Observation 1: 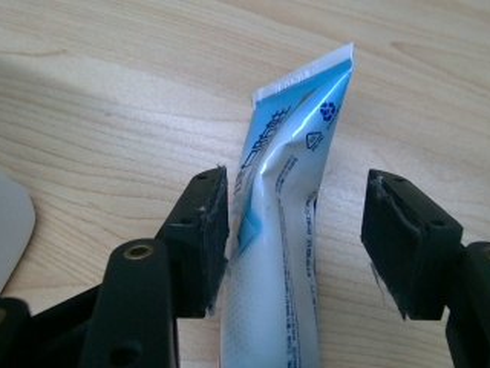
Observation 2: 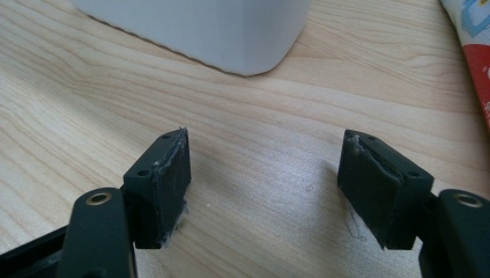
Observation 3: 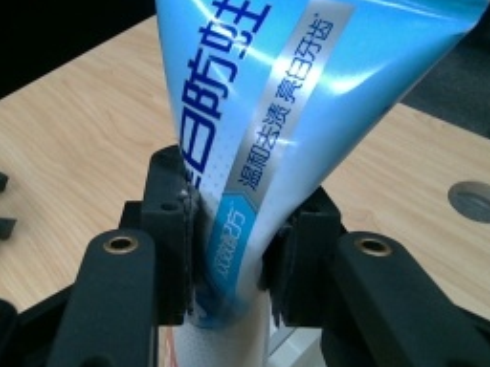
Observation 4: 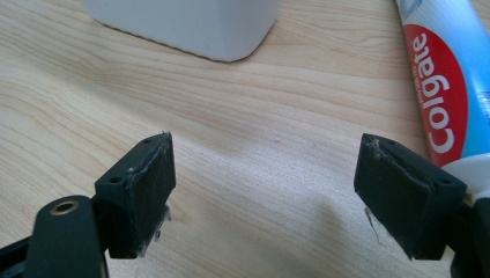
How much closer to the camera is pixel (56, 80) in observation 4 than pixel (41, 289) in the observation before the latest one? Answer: 193 millimetres
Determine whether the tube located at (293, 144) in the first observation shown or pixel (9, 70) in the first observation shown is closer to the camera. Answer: The tube located at (293, 144) in the first observation shown
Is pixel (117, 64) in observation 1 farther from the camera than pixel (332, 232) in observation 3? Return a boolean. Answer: True
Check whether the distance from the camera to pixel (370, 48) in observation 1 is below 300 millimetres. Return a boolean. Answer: True
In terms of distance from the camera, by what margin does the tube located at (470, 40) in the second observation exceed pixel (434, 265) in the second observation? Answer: 64 millimetres
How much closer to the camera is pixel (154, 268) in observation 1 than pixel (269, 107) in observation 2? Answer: 58 millimetres
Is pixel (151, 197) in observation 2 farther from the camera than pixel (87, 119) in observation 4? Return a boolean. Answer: False
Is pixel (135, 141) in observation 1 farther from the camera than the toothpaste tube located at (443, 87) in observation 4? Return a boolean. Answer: True
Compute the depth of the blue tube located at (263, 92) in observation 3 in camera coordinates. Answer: 73 millimetres
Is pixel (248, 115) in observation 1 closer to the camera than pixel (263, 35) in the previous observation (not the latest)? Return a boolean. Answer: False
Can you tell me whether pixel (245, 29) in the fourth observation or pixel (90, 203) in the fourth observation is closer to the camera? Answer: Pixel (90, 203) in the fourth observation
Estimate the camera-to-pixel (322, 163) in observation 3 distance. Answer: 76 millimetres
